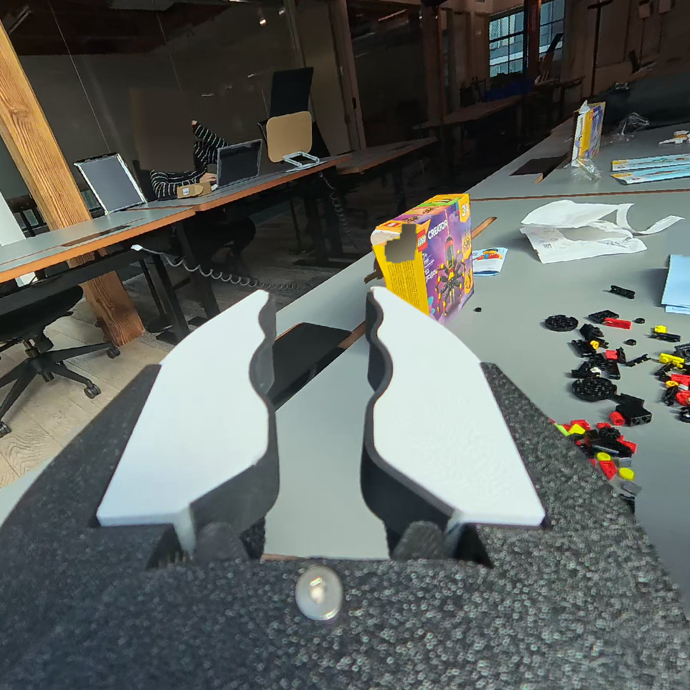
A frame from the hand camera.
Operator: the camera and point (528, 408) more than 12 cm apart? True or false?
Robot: False
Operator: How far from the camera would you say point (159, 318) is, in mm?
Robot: 2539 mm
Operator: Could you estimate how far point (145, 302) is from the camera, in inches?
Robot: 118.3 in
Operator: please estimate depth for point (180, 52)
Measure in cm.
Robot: 358.5 cm
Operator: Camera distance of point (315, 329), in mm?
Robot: 553 mm
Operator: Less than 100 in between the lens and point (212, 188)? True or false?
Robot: True
